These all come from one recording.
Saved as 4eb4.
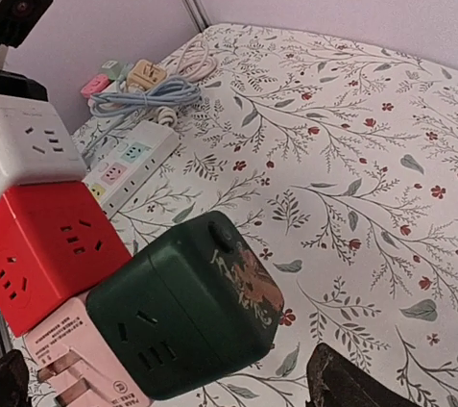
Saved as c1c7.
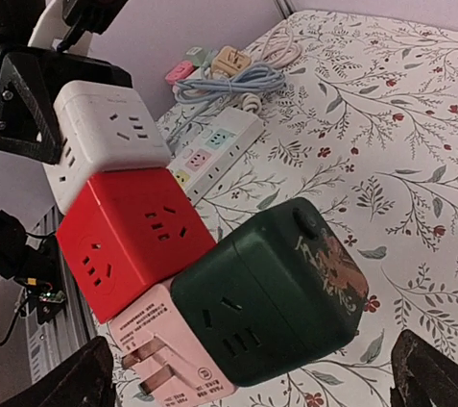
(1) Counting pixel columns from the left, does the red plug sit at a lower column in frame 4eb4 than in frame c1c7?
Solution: yes
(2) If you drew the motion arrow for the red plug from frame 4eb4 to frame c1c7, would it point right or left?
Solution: right
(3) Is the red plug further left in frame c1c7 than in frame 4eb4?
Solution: no
